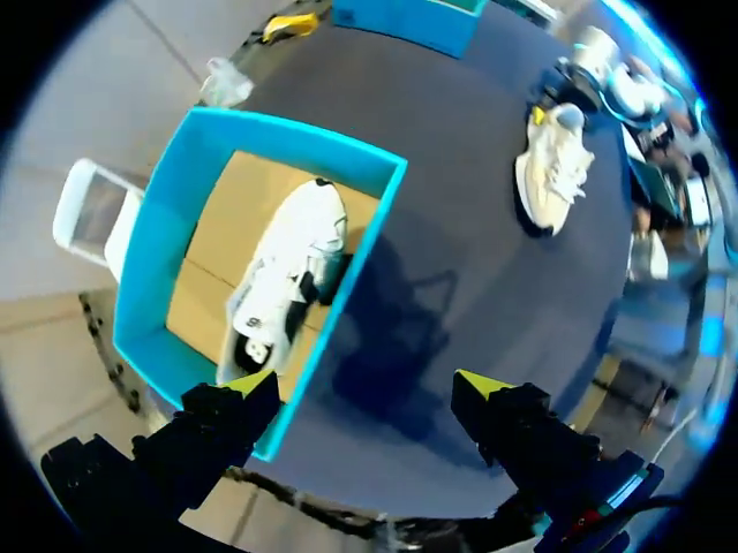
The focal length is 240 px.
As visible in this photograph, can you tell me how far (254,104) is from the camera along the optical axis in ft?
1.101

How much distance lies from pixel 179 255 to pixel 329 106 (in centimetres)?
36.3

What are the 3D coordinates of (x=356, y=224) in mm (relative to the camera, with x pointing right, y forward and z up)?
(-14, 345, 83)

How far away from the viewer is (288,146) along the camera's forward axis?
26.3 cm

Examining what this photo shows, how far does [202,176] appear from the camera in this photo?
293 mm

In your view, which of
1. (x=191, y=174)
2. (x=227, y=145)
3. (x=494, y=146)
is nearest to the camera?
(x=191, y=174)

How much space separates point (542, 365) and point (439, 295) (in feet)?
0.914

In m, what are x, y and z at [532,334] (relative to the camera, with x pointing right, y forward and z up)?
(0.303, 0.366, -0.097)

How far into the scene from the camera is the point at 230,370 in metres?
0.261

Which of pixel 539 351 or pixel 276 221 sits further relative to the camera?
pixel 539 351

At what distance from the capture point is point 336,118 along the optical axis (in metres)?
0.341

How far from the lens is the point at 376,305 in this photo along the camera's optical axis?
1.167ft

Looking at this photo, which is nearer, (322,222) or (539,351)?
(322,222)

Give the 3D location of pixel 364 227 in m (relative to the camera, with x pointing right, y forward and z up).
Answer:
(-0.003, 0.345, 0.078)

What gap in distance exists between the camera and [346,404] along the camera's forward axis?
362 mm

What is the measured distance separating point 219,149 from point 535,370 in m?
0.687

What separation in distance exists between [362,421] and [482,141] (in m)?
0.533

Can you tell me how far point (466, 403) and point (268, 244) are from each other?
0.823 feet

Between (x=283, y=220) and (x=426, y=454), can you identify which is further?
(x=426, y=454)

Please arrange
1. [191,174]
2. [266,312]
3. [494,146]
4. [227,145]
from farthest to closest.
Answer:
1. [494,146]
2. [227,145]
3. [191,174]
4. [266,312]

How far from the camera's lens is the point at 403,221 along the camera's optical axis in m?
0.351

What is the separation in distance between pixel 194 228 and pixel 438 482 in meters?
0.693

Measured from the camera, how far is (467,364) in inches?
14.34
